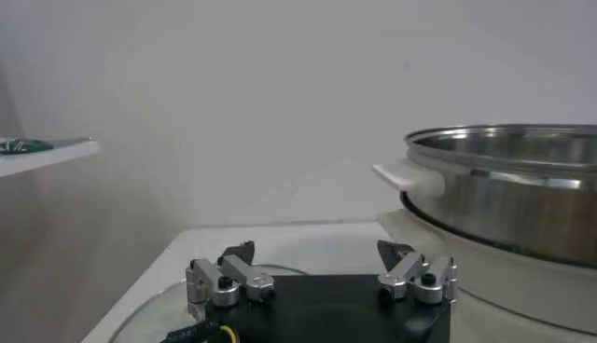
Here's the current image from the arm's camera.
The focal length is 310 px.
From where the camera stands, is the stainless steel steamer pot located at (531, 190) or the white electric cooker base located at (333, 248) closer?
stainless steel steamer pot

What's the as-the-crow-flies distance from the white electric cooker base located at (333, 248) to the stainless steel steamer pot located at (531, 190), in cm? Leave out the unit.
37

